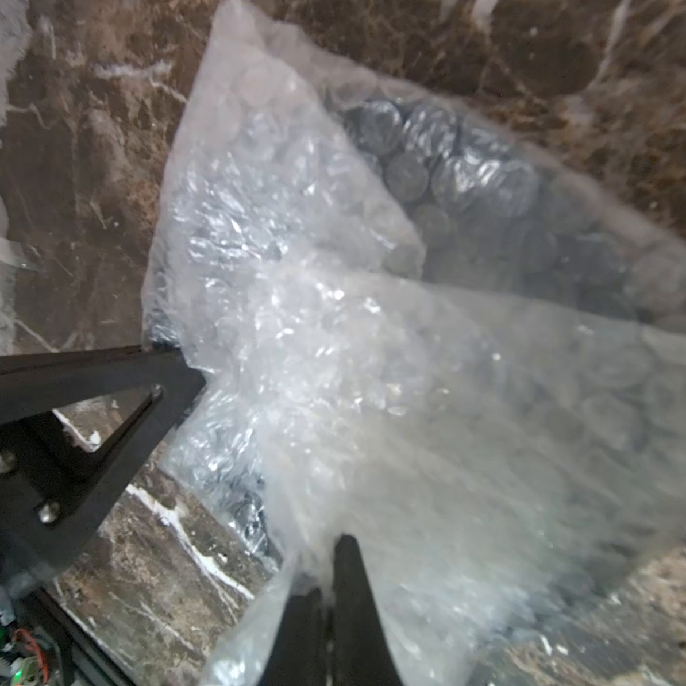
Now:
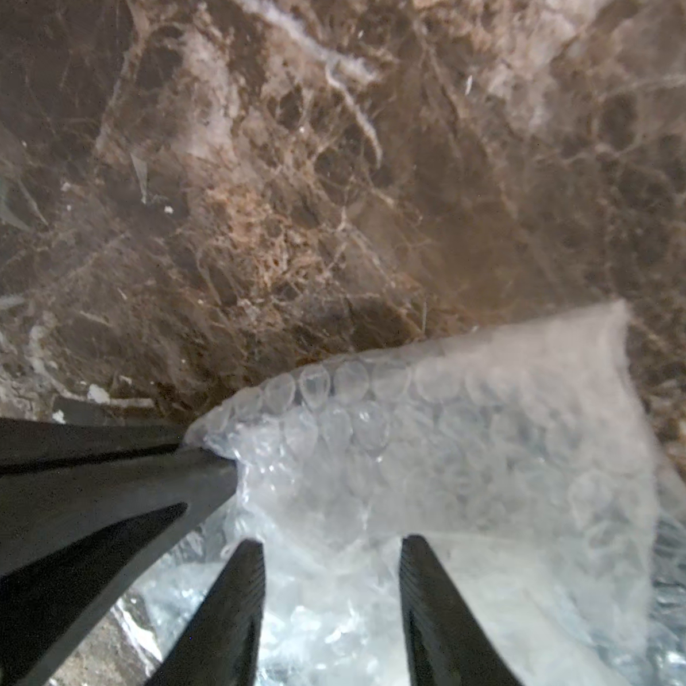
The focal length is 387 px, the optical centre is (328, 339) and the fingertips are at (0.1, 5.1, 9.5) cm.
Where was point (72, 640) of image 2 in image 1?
[105, 497]
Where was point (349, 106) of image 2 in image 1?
[167, 91]
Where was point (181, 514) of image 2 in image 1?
[159, 400]
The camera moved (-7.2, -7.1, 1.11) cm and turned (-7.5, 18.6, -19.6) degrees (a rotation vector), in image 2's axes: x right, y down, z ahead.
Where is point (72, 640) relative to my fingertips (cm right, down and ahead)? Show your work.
In image 1: (105, 497)
Lens distortion: small
Corrected for the turn = (105, 497) rotated by (7.5, -18.6, 19.6) degrees = (-143, 351)
Shift in y = 351 − 640 = -289 px
Pixels from centre = 351 − 339 = 12 px
Depth = (focal length × move down − pixels from centre × move ahead) / shift = (387 × (-7.1) − 12 × 1.11) / (-289) = (-2747.7 − 13.32) / (-289) = -2761.02 / (-289) = 9.6 cm
Right of the camera ≈ -6.4 cm
Down from the camera ≈ 7.0 cm
Offset = (right, down, depth) − fingertips = (-6.4, 7.0, 9.6) − (0.1, 5.1, 9.5) = (-6.5, 1.9, 0.1) cm
Would the fingertips close on that exact spot? no
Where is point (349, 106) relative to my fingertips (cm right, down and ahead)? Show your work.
In image 1: (167, 91)
Lens distortion: small
Corrected for the turn = (167, 91) rotated by (7.5, -18.6, 19.6) degrees = (104, -126)
Shift in x = 104 − 349 = -245 px
Pixels from centre = 104 − 328 = -224 px
Depth = (focal length × move right − pixels from centre × move ahead) / shift = (387 × (-7.2) − (-224) × 1.11) / (-245) = (-2786.4 − (-248.64)) / (-245) = -2537.76 / (-245) = 10.4 cm
Right of the camera ≈ 0.6 cm
Down from the camera ≈ -5.8 cm
Offset = (right, down, depth) − fingertips = (0.6, -5.8, 10.4) − (0.1, 5.1, 9.5) = (0.5, -10.9, 0.9) cm
Would the fingertips close on that exact spot? no
